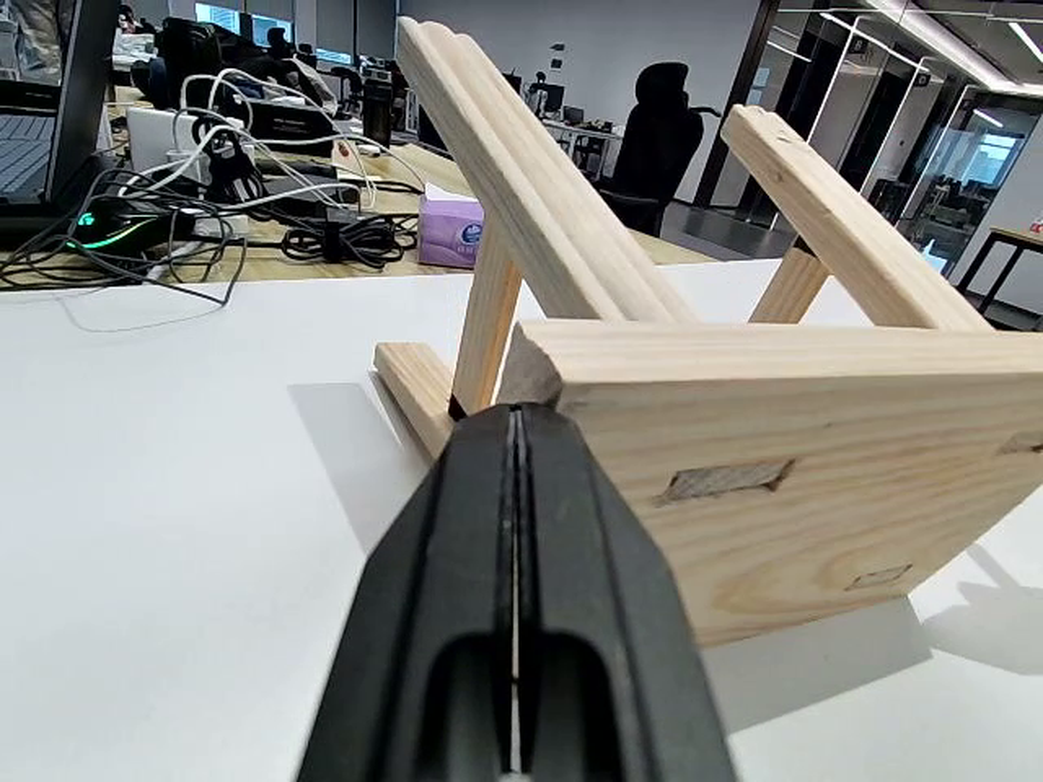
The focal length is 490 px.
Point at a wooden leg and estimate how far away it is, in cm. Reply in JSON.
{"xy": [802, 276], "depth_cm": 23.5}
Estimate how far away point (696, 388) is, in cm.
10.2
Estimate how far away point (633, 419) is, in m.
0.103
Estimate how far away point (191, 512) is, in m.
0.215
